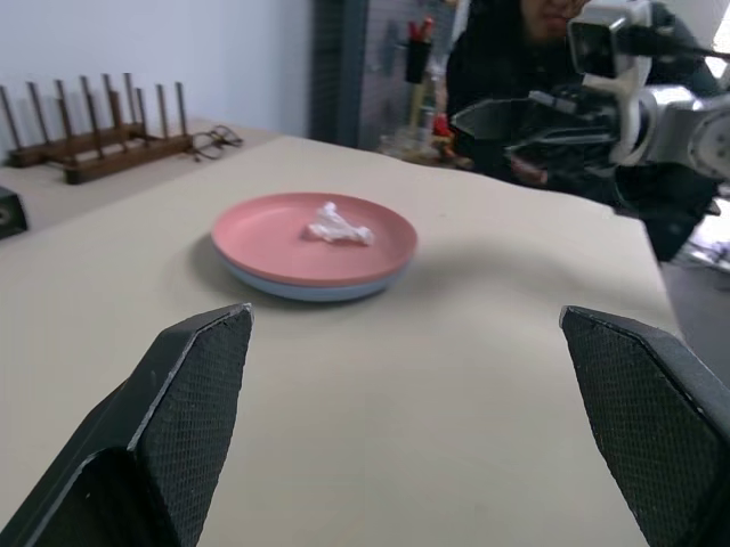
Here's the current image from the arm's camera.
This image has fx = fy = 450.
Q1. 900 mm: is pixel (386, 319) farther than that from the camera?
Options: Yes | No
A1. No

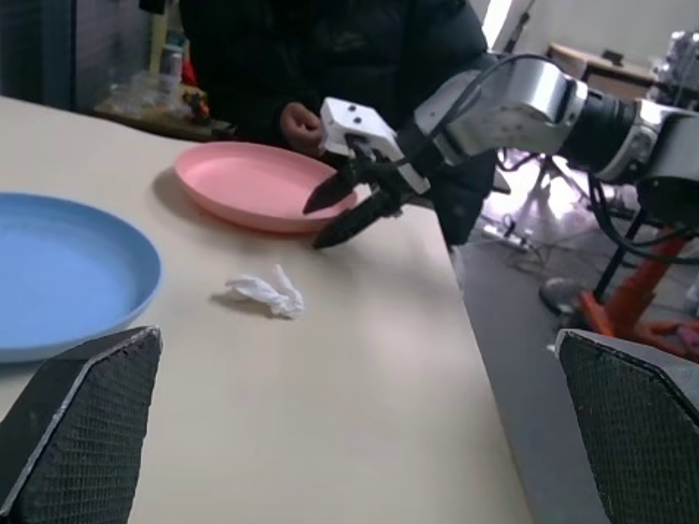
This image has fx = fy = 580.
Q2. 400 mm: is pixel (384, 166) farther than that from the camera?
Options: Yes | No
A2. Yes

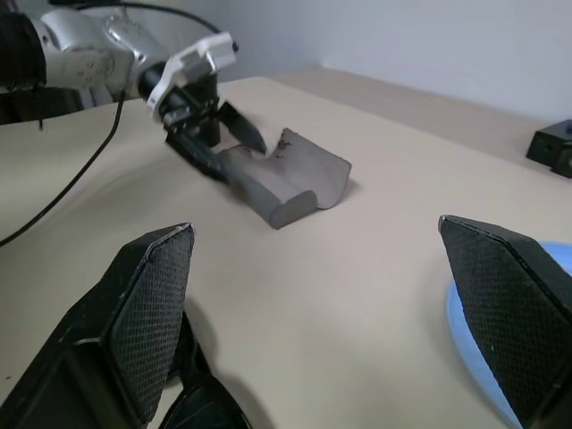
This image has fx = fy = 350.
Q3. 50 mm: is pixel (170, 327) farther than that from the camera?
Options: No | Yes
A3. Yes

